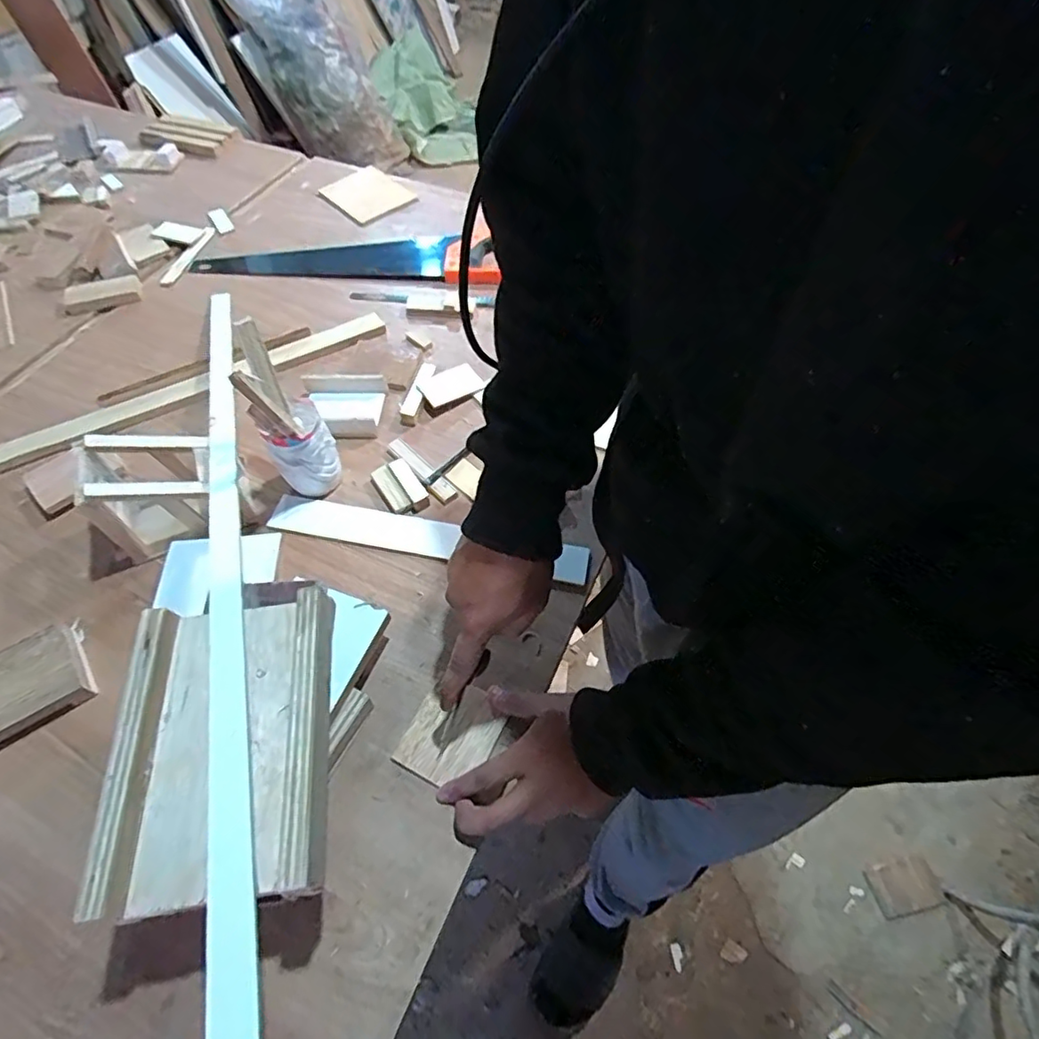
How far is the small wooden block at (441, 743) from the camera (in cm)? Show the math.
Edge pixels: (481, 689), (426, 782)
True span ~ 9.3 cm
Span in the image = sqrt((481 - 426)**2 + (782 - 689)**2) = 108 px
Focal length ~ 580 px
Distance = focal length * true span / span in the image = 580 * 9.3 / 108 = 49.9 cm
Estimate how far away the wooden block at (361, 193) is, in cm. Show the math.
Edge pixels: (318, 191), (416, 200)
True span ~ 16.7 cm
Span in the image = sqrt((416 - 318)**2 + (200 - 191)**2) = 98 px
Distance = focal length * true span / span in the image = 580 * 16.7 / 98 = 98.8 cm
